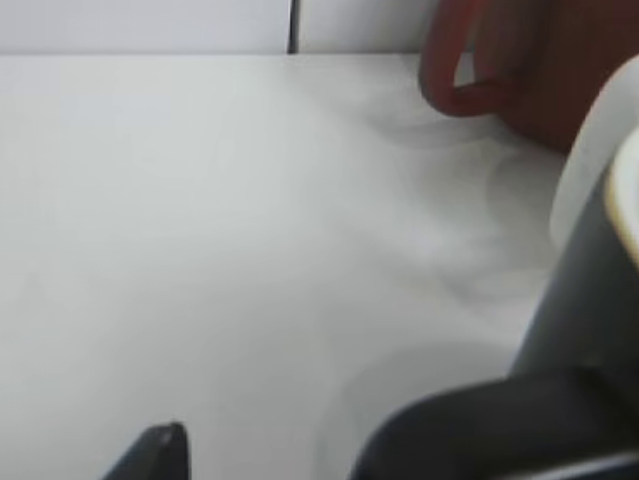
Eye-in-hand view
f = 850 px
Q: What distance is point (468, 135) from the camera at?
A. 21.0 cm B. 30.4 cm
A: B
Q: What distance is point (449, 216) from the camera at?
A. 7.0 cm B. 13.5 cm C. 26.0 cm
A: C
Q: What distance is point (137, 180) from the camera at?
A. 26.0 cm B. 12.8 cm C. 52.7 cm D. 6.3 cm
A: A
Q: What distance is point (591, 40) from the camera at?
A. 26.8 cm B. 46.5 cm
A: A
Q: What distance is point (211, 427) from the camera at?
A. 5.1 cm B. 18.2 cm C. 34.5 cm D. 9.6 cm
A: B
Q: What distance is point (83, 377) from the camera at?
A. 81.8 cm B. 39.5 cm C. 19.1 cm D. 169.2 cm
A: C
